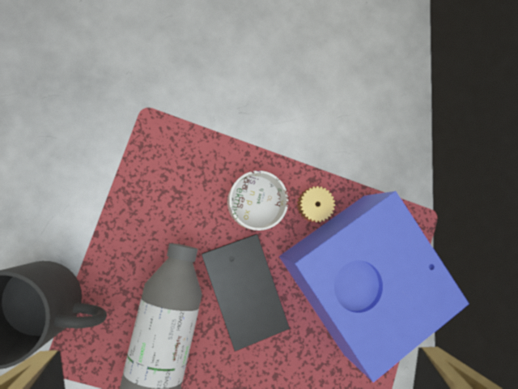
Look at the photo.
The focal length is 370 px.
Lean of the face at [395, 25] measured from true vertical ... 90°
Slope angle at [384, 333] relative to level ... 0°
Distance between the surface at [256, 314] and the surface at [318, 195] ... 0.150 m
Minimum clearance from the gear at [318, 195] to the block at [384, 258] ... 0.006 m
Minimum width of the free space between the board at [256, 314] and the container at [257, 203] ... 0.005 m
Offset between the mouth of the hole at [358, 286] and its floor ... 0.009 m
